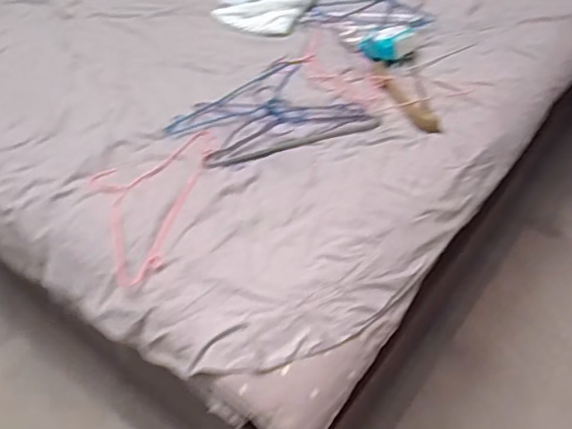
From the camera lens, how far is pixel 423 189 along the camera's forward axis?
110.8 centimetres

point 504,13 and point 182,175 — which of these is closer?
point 182,175

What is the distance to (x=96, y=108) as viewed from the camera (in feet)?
4.09

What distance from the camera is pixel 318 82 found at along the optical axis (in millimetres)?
1337

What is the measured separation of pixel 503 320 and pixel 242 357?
919 millimetres

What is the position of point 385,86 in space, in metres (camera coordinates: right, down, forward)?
(0.239, -0.310, 1.329)

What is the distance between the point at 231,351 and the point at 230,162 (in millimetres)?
419

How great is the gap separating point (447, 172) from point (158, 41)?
834 mm

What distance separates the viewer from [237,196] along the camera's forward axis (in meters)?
1.08

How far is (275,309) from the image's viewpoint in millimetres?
905

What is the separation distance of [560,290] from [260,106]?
39.34 inches

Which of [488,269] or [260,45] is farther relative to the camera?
[488,269]

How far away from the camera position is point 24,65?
4.545ft

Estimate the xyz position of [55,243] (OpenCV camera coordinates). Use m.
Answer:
(-0.428, 0.055, 1.049)

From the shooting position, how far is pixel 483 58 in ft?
4.44

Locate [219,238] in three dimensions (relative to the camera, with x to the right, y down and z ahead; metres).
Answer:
(-0.121, 0.044, 1.011)

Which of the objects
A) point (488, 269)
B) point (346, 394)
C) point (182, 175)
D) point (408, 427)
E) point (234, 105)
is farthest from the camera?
point (488, 269)

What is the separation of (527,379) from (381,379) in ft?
1.20

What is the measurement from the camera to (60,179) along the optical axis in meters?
1.11

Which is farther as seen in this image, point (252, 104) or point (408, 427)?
point (408, 427)

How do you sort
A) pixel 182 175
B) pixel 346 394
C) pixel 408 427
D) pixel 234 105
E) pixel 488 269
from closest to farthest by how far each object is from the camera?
pixel 346 394, pixel 182 175, pixel 234 105, pixel 408 427, pixel 488 269

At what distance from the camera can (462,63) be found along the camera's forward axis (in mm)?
1375

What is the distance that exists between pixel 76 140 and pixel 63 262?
27.5cm
